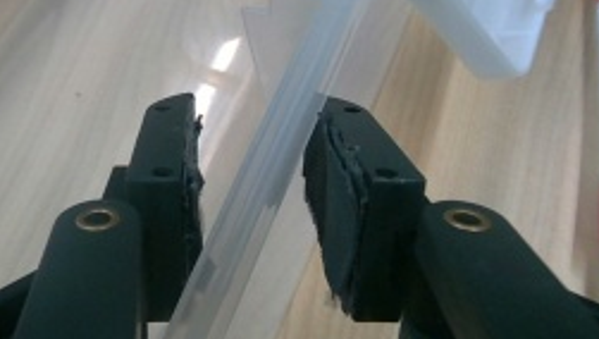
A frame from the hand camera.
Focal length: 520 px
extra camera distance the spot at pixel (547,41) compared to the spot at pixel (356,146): 0.116 metres
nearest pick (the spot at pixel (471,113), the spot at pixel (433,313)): The spot at pixel (433,313)
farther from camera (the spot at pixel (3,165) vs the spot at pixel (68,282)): The spot at pixel (3,165)
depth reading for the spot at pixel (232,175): 0.189 metres
